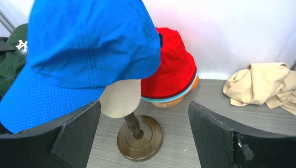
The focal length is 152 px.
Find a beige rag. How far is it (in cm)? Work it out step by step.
Position in the image: (260, 84)
Edges: (258, 104), (265, 63)
Span in the image = sqrt((265 - 258)^2 + (104 - 63)^2) = 42 px
Real span: about 13.5 cm
Depth = focal length * real span / span in the image = 152 * 13.5 / 42 = 48.9 cm
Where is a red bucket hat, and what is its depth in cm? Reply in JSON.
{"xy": [172, 70], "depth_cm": 43.4}
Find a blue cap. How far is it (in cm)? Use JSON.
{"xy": [87, 49], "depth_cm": 16.9}
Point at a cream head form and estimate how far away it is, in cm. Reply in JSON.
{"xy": [120, 100], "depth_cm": 28.6}
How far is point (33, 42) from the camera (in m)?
0.185
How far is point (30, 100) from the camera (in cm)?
20.7
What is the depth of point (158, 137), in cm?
47.4
